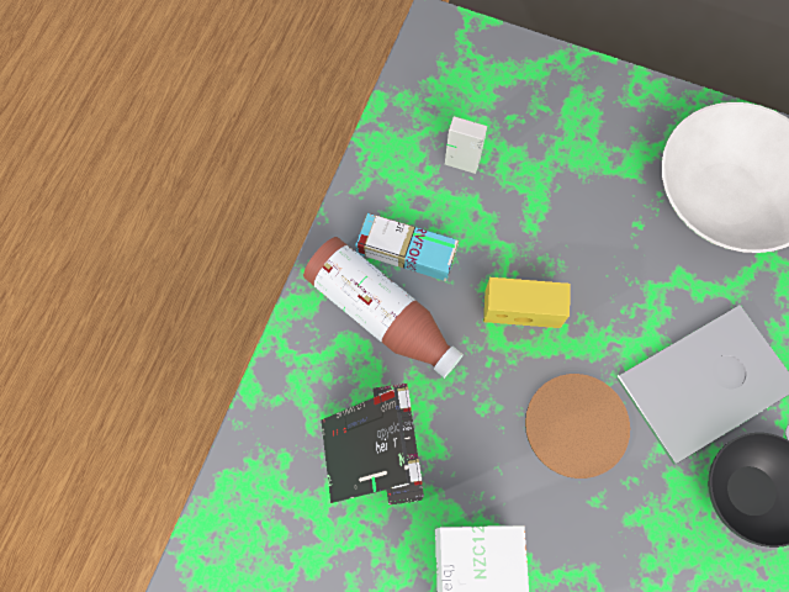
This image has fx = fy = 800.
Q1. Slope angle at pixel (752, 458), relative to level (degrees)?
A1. 31

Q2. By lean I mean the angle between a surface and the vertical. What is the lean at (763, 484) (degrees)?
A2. 90

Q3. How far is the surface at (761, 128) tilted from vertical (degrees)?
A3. 35

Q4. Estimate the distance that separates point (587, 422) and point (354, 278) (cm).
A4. 27.4

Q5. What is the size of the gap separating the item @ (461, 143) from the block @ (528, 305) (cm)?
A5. 13.6

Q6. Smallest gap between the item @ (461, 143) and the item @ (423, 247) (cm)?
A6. 9.2

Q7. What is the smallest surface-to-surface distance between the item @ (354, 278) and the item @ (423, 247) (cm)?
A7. 0.6

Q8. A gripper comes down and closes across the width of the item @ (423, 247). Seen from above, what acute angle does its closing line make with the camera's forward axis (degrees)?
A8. 18

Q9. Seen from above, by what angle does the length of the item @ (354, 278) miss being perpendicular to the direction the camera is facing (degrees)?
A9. 40

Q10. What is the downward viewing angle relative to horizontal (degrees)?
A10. 73

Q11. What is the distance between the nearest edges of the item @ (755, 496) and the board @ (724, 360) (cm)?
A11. 1.5

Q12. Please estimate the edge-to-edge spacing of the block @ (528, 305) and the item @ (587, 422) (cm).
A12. 4.9

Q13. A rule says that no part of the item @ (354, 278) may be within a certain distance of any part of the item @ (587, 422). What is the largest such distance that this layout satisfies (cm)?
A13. 8.3

